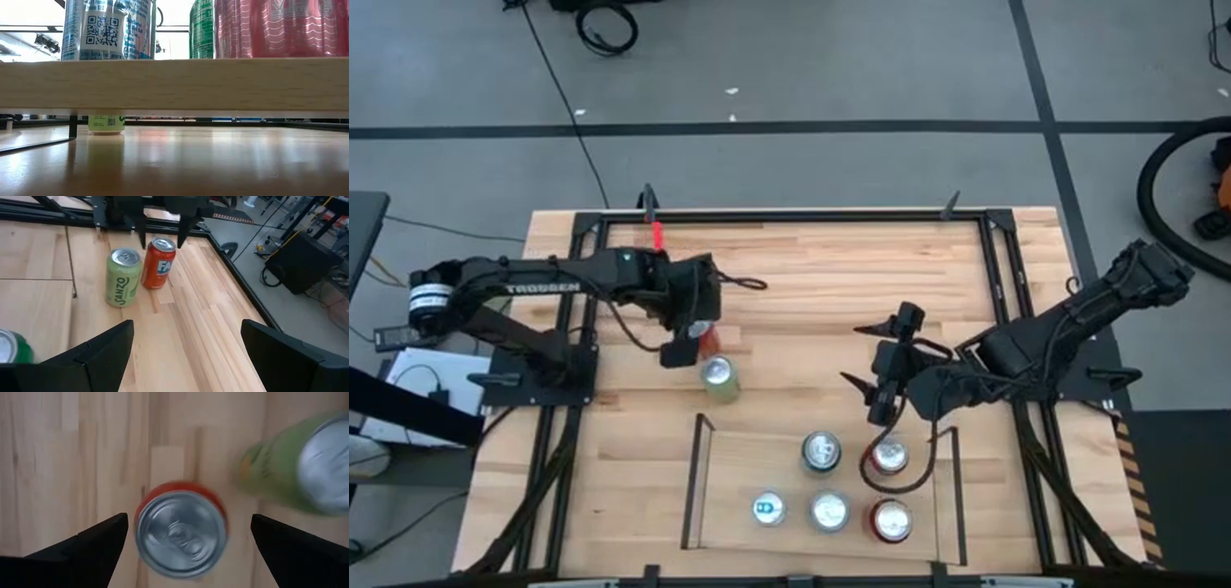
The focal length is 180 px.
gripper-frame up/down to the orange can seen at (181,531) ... down 0.4 centimeters
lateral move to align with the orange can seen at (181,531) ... left 0.7 centimeters
